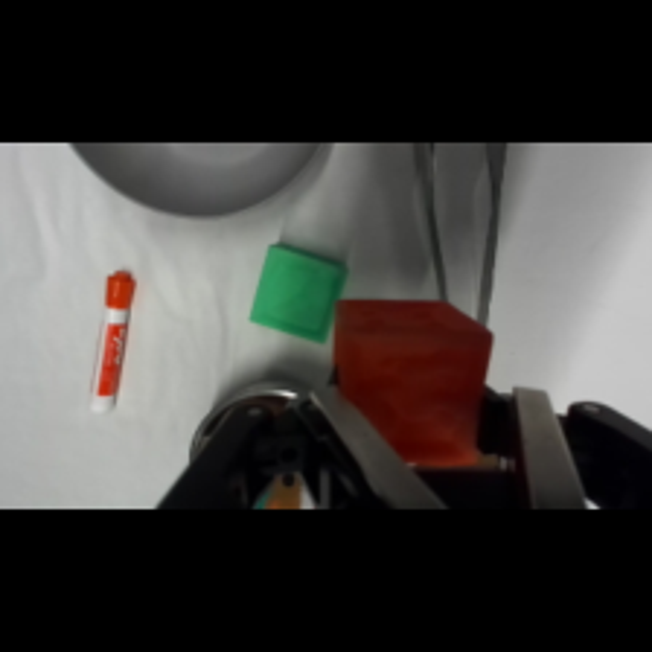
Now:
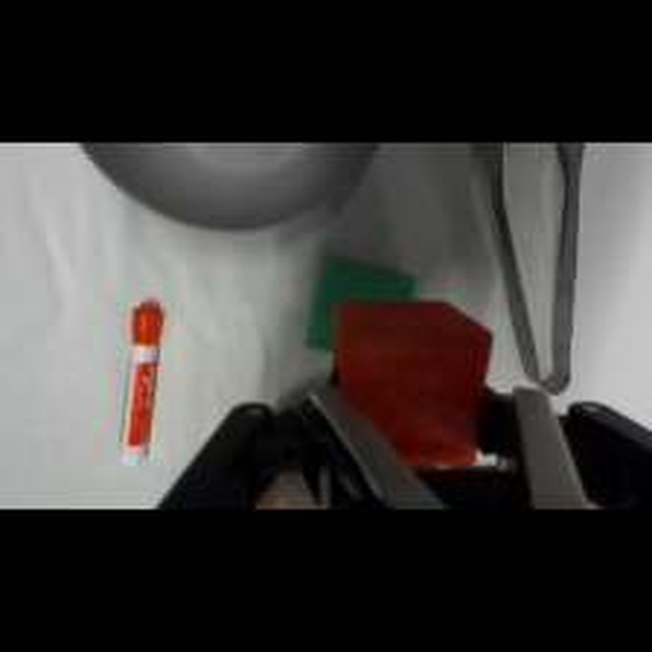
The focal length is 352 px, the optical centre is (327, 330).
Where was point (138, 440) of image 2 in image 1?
[107, 392]
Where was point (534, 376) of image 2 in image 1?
hidden
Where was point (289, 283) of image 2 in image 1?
[247, 266]
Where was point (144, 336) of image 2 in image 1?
[116, 300]
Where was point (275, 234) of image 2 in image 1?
[234, 221]
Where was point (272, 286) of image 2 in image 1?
[231, 267]
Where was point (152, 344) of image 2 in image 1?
[124, 309]
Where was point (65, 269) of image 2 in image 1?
[50, 236]
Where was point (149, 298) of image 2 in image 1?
[123, 268]
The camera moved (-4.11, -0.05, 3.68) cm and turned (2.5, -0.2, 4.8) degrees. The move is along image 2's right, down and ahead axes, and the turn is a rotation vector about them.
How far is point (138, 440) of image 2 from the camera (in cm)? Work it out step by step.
In image 1: (107, 392)
Lens distortion: small
Without the rotation = (107, 392) rotated by (-2.5, 0.2, -4.8) degrees = (113, 426)
Disparity in x = 113 − 138 = -25 px
Pixels from centre = 113 − 327 = -214 px
Depth = (focal length × move right − pixels from centre × move ahead) ÷ disparity = (352 × (-4.11) − (-214) × 3.68) ÷ (-25) = (-1446.72 − (-787.52)) ÷ (-25) = -659.2 ÷ (-25) = 26.4 cm
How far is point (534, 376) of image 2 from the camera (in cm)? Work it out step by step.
In image 1: hidden, so can't triangulate
Depth ≈ 26.1 cm
